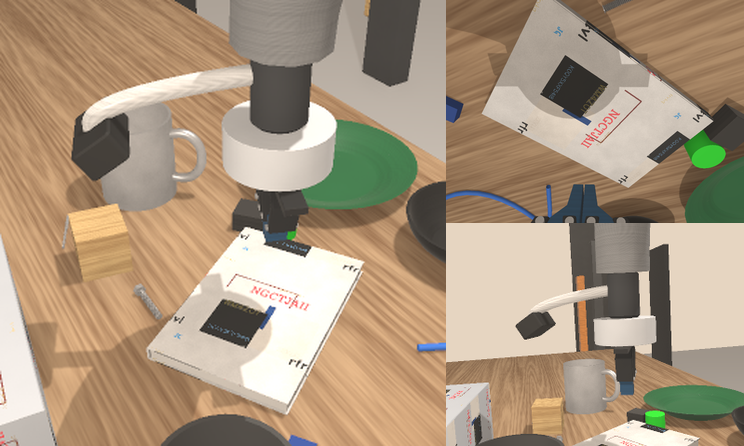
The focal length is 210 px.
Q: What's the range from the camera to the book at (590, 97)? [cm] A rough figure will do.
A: 18
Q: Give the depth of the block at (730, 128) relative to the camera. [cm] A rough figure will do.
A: 18
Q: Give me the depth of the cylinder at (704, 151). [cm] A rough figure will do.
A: 20
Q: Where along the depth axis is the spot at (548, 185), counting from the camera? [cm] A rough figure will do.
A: 27
